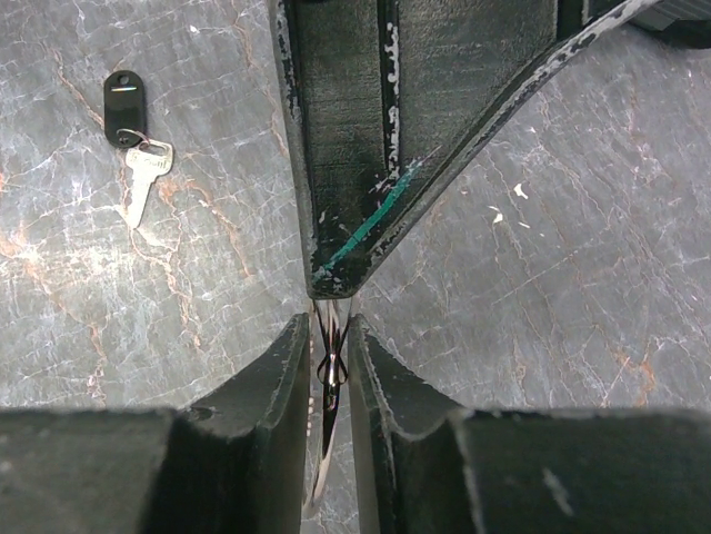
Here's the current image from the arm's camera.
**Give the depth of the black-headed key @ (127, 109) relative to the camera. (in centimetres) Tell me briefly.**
It's about 26.5 cm away.

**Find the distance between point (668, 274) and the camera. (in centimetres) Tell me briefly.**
About 32.0 cm.

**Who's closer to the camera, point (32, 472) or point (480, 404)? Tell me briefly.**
The closer one is point (32, 472).

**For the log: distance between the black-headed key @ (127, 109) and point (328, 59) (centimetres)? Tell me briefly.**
Around 20.9 cm.

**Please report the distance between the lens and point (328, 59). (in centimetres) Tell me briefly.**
About 10.3 cm.

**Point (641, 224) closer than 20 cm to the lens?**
No.

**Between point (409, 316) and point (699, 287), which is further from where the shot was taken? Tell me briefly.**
That's point (699, 287).

